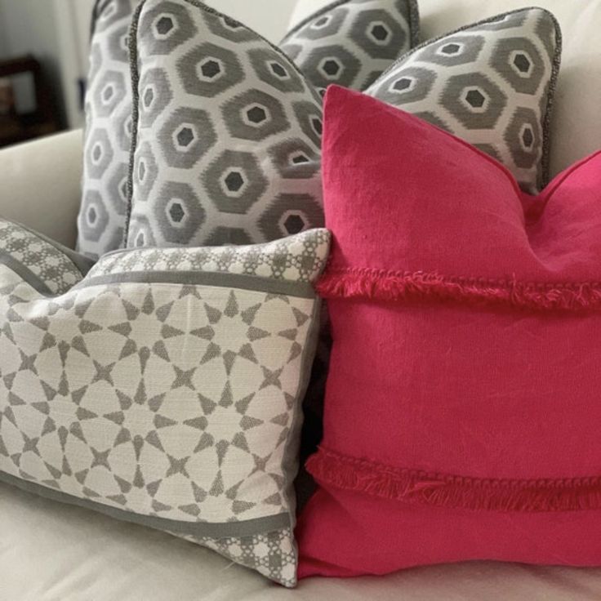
Input: What distance is the gray geometric patterned pillow located at <487, 88> from the camera at?
Output: 1.53 m
